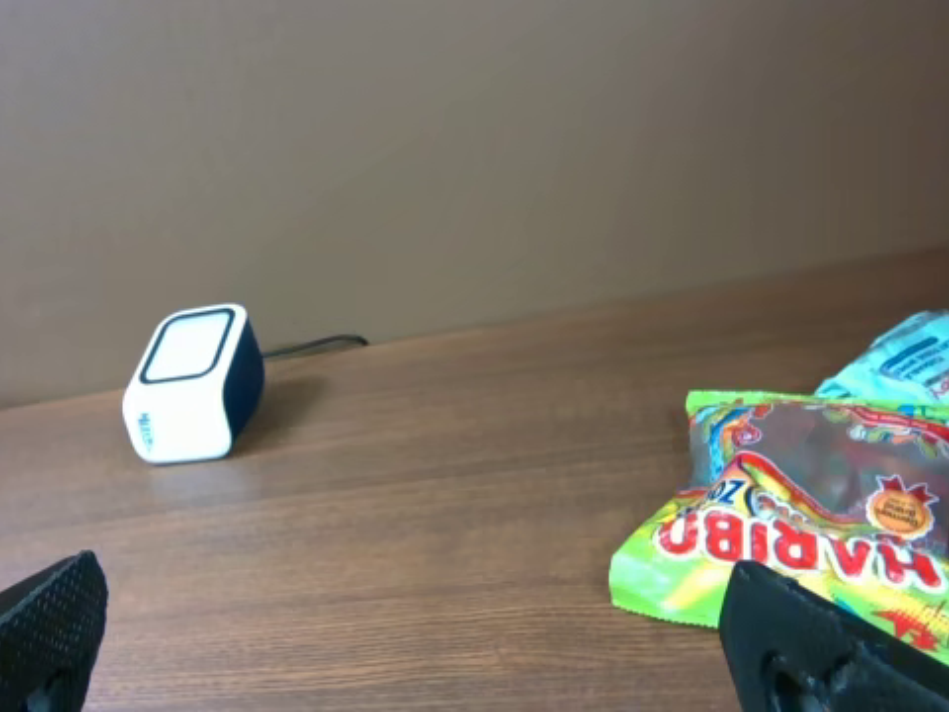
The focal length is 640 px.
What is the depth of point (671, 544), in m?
0.296
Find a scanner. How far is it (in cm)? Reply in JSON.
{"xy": [196, 382], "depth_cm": 50.3}
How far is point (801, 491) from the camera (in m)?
0.312
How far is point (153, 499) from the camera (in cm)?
48.3
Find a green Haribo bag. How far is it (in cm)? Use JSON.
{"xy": [815, 519], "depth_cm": 29.2}
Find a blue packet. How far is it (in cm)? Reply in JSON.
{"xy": [944, 356], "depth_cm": 36.2}
